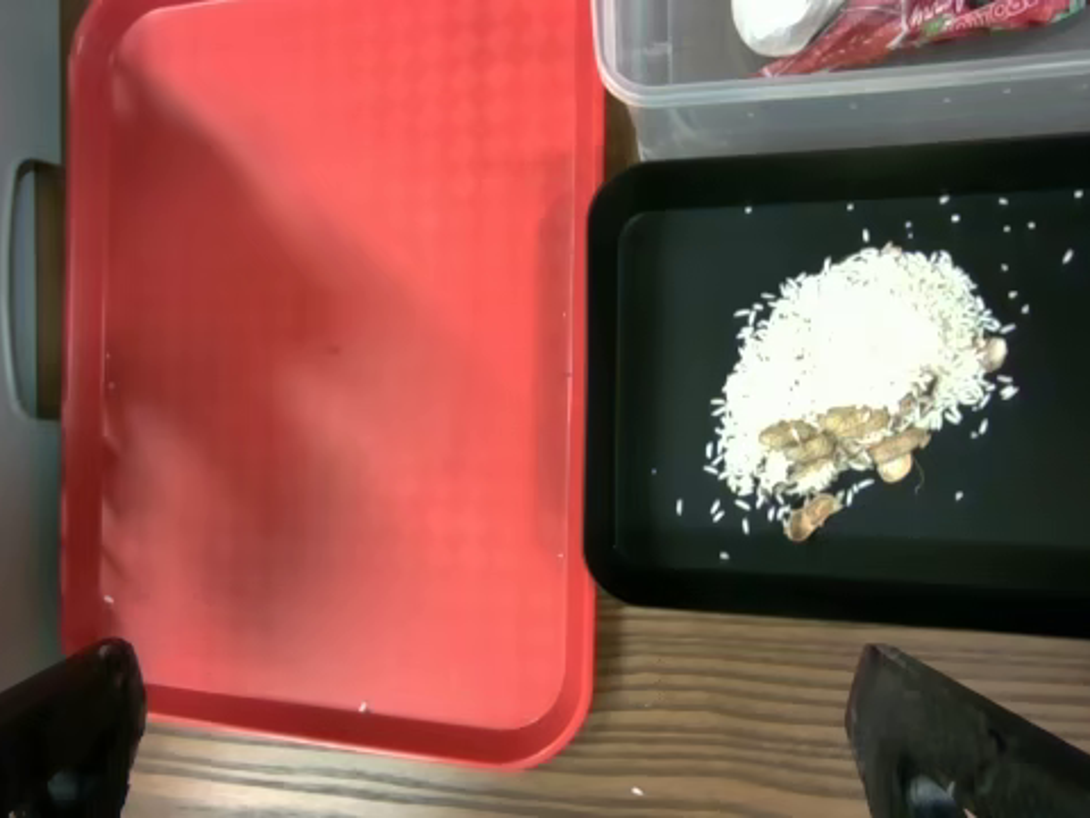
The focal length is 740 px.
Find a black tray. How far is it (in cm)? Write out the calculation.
Location: (1075, 548)
Edge pixels: (906, 148), (906, 621)
Apparent size = 621 - 148 = 473 px
Real size ≈ 19.0 cm
Distance from the camera = focal length · real size / apparent size = 740 · 19.0 / 473 = 29.7 cm
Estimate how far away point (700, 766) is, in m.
0.34
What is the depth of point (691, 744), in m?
0.34
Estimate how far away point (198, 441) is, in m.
0.40
